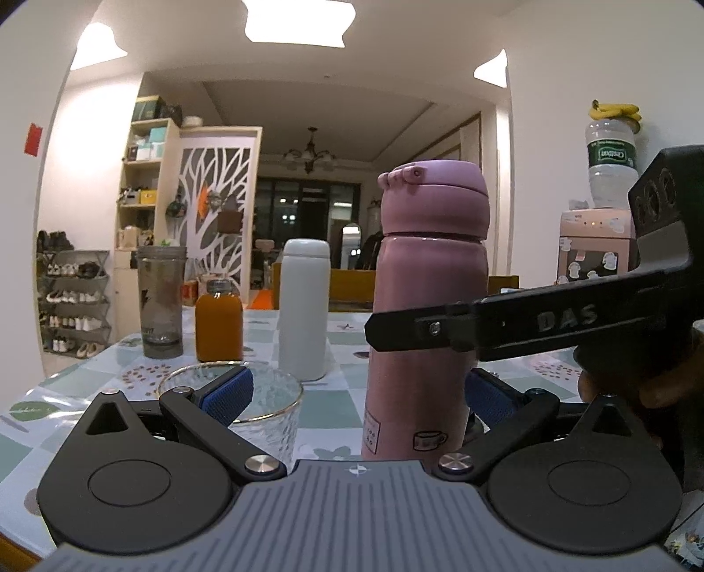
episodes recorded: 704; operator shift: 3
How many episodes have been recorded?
704 episodes
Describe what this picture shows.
A gripper reaches towards a glass and several bottles on a table with a checked covering, with shelves and a shoe rack in the room behind.
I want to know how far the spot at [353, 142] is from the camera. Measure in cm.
about 530 cm
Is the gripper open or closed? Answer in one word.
Open
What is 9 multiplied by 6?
Nine multiplied by six is 54.
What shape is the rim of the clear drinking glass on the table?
The rim of the glass is round.
